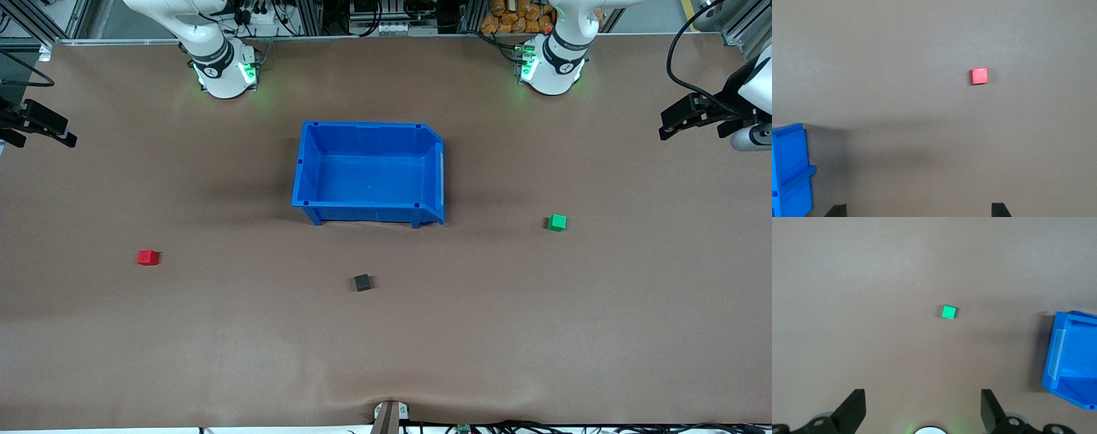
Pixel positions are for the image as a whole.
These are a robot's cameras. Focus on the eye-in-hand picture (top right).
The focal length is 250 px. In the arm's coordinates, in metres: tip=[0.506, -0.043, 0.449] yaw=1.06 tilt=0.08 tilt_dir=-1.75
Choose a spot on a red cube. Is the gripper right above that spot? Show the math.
Red cube: pixel (979, 76)
Spot straight below the gripper: (944, 117)
Offset right in the picture: about 0.083 m
Offset up in the picture: about 0.097 m
Picture right, in the arm's axes = (cos(yaw), sin(yaw)) = (cos(1.06), sin(1.06)) = (0.489, 0.872)
Picture up, in the arm's axes = (-sin(yaw), cos(yaw)) = (-0.872, 0.489)
Move = offset right * picture right + offset up * picture up = 0.083 * (0.489, 0.872) + 0.097 * (-0.872, 0.489) = (-0.044, 0.120) m
Goal = tip + move = (0.506, -0.043) + (-0.044, 0.120) = (0.462, 0.077) m
Distance to move = sqrt((-0.044)^2 + 0.120^2) = 0.128 m
Lined up (within 0.02 m)? 0.128 >= 0.02, so no
